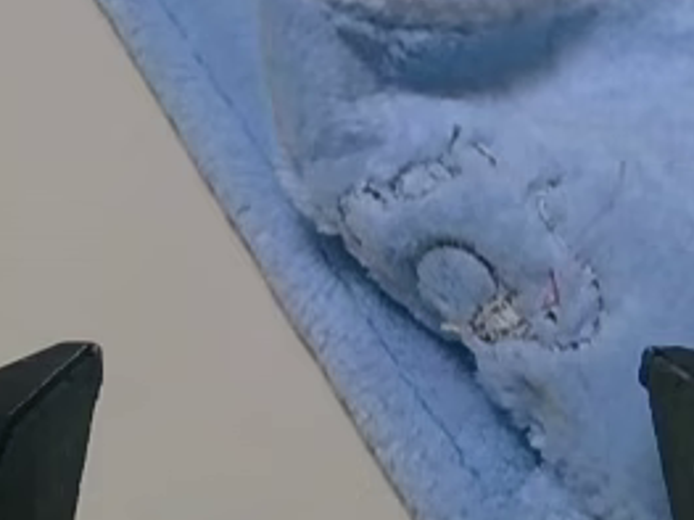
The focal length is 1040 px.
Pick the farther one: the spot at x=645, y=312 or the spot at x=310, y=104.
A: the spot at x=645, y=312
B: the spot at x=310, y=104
B: the spot at x=310, y=104
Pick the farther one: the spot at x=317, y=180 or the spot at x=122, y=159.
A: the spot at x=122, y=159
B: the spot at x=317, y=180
A: the spot at x=122, y=159
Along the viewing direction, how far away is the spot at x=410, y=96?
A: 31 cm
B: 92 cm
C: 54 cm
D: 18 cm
D: 18 cm
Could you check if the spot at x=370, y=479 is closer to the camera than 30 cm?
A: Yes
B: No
A: Yes
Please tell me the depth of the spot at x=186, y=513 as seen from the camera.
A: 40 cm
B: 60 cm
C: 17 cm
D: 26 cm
C: 17 cm
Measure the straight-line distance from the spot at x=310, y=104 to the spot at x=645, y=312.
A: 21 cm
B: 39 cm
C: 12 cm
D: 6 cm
D: 6 cm
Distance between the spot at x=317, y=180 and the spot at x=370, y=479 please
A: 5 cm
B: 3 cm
A: 5 cm
